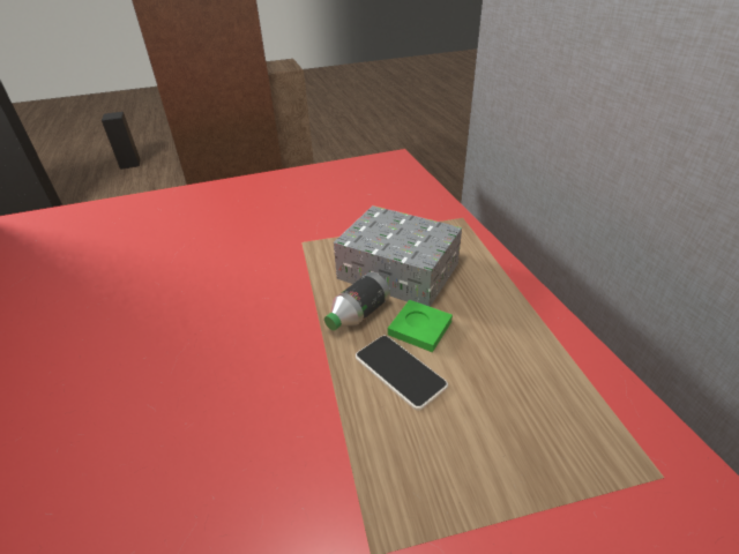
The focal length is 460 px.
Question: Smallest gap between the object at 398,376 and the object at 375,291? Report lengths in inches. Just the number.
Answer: 1.7

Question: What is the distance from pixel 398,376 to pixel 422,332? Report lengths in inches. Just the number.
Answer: 3.8

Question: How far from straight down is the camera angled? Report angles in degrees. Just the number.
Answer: 52

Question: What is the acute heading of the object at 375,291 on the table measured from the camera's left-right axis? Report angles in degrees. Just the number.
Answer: 50

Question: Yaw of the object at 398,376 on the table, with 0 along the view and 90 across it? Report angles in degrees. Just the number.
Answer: 40

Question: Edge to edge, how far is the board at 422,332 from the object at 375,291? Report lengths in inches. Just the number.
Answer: 1.3

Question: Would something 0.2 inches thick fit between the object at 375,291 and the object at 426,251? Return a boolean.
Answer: true

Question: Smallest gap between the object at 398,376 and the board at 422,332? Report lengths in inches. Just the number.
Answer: 0.3

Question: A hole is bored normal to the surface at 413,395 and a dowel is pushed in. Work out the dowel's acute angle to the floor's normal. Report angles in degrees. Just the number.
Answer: 1

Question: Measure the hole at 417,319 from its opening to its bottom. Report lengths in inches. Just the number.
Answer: 0.2

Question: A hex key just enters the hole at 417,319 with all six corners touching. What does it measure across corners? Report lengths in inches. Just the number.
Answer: 1.7

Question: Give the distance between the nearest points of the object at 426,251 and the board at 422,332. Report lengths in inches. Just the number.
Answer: 0.4

